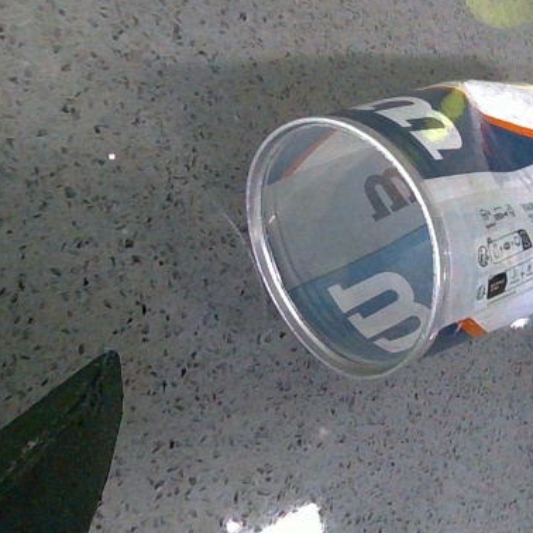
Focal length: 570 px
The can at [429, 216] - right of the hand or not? yes
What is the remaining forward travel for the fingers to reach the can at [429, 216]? 0.046 meters
